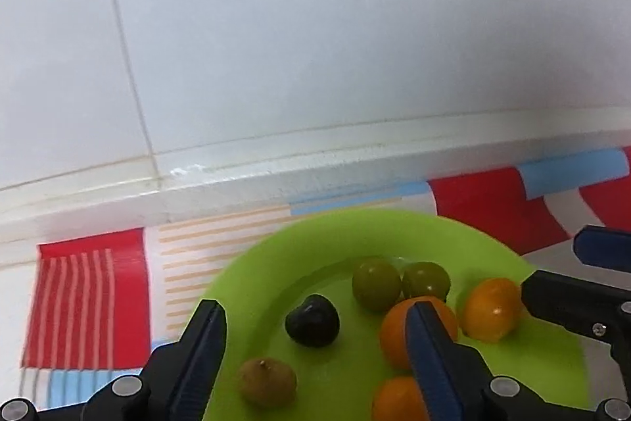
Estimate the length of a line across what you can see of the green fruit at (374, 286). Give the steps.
Real size ≈ 2.8 cm
Edges: (359, 302), (394, 267)
Size in pixels = √((394 - 359)² + (302 - 267)²) = 49 px
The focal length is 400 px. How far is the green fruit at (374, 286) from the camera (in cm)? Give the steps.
Depth = focal length · real size / size in pixels = 400 · 2.8 / 49 = 22.9 cm
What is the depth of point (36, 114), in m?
0.203
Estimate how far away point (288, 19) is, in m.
0.210
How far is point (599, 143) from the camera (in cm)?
32.0
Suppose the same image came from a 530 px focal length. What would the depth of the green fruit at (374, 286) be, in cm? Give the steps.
Depth = focal length · real size / size in pixels = 530 · 2.8 / 49 = 30.3 cm
